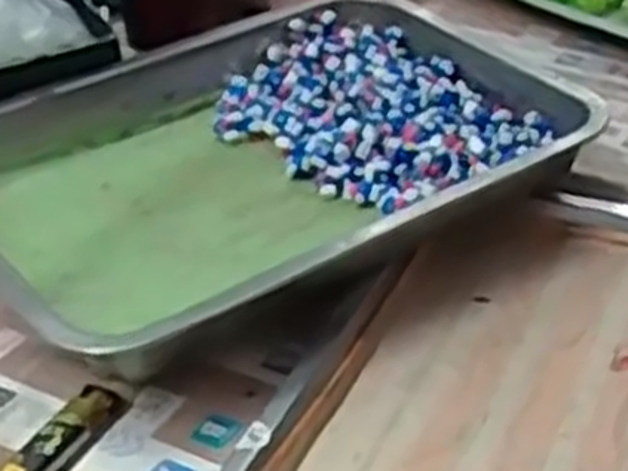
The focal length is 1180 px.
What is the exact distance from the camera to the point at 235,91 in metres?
0.757

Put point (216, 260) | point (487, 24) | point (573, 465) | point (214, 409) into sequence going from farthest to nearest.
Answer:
1. point (487, 24)
2. point (216, 260)
3. point (214, 409)
4. point (573, 465)

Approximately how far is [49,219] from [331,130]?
0.167 m

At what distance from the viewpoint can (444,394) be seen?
0.568m

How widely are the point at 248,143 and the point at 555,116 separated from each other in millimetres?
186

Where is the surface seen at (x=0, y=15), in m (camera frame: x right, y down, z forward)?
(-0.176, -0.124, 0.704)

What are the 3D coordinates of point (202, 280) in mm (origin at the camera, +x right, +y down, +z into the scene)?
(-58, 24, 633)

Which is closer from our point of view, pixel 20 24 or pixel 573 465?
pixel 573 465

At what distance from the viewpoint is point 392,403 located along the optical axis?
1.838 ft

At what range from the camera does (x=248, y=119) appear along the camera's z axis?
739 mm

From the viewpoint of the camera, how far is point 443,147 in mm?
666

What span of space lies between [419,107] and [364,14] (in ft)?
0.326

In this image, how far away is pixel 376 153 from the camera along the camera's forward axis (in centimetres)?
67.9

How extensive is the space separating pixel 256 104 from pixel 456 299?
0.199 m

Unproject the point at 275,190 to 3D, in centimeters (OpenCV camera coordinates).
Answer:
(-2.1, -2.5, 69.1)

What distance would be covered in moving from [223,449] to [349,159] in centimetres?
20.0

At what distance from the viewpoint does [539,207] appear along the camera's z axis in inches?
26.18

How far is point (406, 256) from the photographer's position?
0.619 metres

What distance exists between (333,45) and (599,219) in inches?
8.23

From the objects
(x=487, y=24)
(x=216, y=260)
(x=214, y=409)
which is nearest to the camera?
(x=214, y=409)

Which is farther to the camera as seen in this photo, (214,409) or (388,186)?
(388,186)

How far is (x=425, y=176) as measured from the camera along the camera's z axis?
656mm

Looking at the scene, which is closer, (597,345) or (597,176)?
(597,345)
